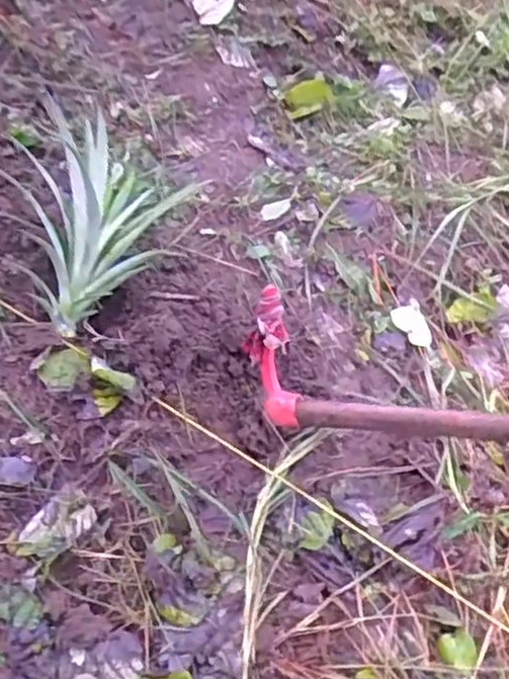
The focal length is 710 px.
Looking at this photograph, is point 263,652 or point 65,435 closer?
point 263,652

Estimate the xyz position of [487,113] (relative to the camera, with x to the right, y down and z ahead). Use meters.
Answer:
(0.680, -0.658, 2.119)

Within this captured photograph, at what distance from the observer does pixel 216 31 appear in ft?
6.175

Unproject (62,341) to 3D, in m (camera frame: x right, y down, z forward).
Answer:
(-0.331, 0.004, 1.214)

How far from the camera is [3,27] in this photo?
1.574m

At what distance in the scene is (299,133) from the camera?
1.874 meters

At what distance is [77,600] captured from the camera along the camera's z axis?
99.2 cm

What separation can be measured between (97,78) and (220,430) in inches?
36.75

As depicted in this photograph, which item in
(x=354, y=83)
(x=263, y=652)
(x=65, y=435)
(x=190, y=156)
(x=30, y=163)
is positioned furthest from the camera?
(x=354, y=83)

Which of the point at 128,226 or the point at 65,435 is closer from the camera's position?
the point at 65,435

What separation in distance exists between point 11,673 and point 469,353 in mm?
1119

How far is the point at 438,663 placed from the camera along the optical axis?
113.4cm

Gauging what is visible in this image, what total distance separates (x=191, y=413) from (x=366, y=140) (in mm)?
992

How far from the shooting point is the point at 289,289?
4.868 feet

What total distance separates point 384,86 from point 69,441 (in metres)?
1.442

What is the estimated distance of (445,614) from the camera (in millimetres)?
1182

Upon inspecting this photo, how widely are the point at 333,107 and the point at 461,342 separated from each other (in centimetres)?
76.6

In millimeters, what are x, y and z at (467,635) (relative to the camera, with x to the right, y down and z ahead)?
(358, 500, 1173)

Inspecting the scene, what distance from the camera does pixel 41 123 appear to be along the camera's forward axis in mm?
1564

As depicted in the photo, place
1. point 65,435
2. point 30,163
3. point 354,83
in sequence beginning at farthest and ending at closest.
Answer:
point 354,83
point 30,163
point 65,435

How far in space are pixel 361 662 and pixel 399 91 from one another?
1.571m

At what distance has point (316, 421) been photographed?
1249 millimetres

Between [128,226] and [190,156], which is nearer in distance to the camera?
[128,226]
